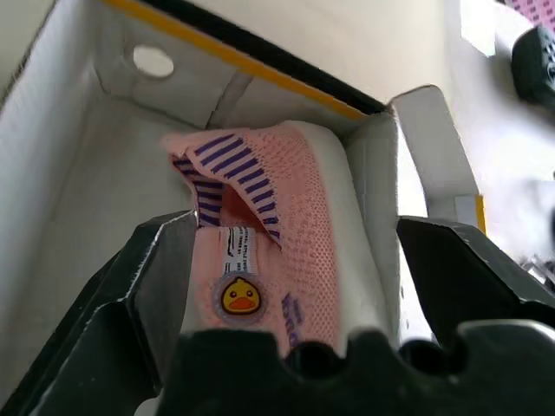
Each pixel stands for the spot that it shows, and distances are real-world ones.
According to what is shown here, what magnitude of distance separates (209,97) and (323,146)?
5.6 cm

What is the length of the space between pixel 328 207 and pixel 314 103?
1.86 inches

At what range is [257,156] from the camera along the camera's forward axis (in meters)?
0.144

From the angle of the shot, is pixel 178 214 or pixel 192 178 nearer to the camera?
pixel 178 214

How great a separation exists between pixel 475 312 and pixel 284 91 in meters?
0.108

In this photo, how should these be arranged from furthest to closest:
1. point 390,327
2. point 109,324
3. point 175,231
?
1. point 390,327
2. point 175,231
3. point 109,324

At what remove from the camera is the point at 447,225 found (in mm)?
80

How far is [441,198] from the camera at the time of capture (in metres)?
0.194

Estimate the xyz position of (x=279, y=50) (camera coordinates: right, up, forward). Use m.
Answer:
(0.003, 0.060, 0.130)

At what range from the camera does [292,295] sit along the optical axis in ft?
0.415

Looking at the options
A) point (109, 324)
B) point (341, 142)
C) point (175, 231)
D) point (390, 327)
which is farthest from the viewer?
point (341, 142)

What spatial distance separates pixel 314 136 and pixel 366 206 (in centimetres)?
3.7

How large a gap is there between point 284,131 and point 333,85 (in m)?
0.027

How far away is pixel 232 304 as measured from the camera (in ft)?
0.473

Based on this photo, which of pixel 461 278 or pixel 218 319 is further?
pixel 218 319

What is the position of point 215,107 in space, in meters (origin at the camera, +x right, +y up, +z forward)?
(-0.027, 0.047, 0.159)

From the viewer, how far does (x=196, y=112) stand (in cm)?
16.3

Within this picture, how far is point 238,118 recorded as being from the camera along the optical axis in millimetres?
163

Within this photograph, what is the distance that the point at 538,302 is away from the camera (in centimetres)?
5.8

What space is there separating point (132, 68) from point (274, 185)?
0.255 feet

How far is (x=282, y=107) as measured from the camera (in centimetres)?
15.1

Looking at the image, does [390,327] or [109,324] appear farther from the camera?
[390,327]

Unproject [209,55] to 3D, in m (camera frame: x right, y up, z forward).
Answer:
(-0.024, 0.058, 0.130)
